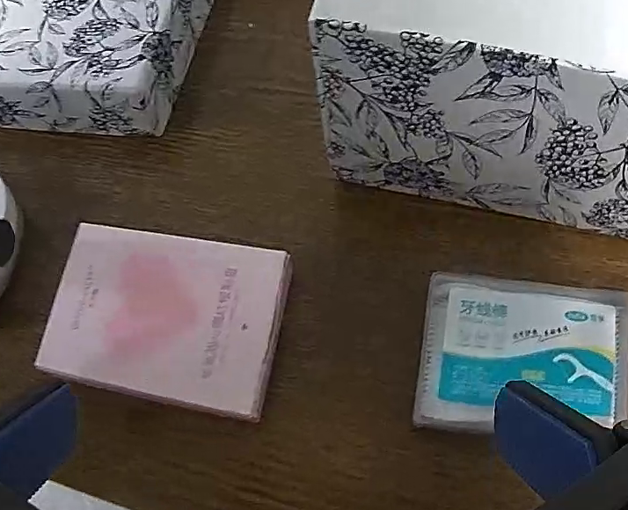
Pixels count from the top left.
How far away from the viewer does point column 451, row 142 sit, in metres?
Roughly 0.23 metres.
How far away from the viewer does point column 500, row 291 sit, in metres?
Roughly 0.23 metres.
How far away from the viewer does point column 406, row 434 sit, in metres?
Roughly 0.24 metres.
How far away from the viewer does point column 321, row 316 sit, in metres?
Roughly 0.26 metres.
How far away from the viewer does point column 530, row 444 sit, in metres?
Roughly 0.11 metres.
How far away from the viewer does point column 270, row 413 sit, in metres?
Roughly 0.25 metres.
